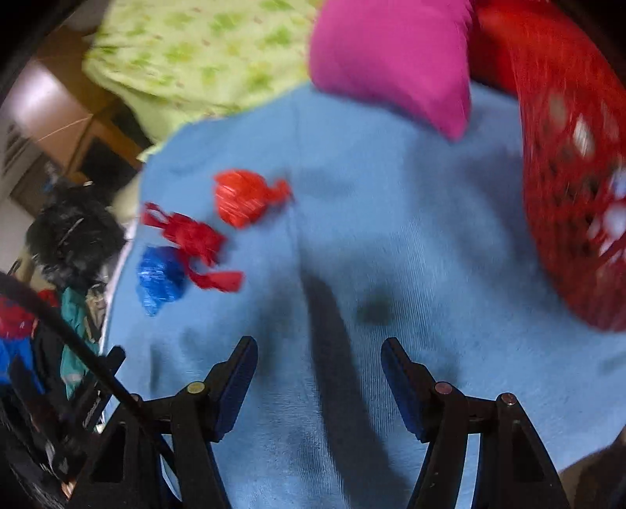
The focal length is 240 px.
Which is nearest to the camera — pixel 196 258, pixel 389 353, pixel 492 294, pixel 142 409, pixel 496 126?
pixel 142 409

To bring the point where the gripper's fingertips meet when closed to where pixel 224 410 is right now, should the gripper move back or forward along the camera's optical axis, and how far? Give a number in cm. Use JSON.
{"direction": "back", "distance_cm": 5.9}

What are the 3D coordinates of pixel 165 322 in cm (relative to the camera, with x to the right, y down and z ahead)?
(-19.9, 6.1, 26.6)

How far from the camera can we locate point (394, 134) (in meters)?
0.214

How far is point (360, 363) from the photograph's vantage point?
0.142 metres

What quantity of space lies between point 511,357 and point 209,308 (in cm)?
26.1

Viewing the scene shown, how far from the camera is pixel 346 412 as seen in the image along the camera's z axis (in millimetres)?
132

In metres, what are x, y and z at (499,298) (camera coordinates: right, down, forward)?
(0.114, 0.014, 0.119)

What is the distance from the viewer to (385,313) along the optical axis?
14.9cm

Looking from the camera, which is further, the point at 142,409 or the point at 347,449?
the point at 347,449

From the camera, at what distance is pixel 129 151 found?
658mm

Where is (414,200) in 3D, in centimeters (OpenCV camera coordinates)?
(7.8, -6.0, 17.6)

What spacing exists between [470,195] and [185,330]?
1.010ft

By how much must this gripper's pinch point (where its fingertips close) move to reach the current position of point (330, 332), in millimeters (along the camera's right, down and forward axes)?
(8, 2, 30)

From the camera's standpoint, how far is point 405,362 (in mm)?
91

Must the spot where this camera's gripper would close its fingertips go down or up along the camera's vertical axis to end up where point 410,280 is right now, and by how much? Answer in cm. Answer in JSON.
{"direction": "up", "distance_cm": 3.4}

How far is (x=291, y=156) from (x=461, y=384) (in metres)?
0.292

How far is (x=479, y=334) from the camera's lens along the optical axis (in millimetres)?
118

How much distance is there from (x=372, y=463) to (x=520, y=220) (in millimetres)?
195

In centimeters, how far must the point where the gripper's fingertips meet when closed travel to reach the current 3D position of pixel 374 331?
3.9

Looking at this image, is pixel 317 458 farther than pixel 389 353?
Yes

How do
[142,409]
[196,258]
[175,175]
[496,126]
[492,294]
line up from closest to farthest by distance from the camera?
[142,409] → [492,294] → [496,126] → [196,258] → [175,175]

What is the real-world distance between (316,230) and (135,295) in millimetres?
376

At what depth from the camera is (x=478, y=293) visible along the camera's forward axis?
5.00 inches

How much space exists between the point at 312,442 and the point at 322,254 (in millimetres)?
137

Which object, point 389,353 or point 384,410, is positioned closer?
point 389,353

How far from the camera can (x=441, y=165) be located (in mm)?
180
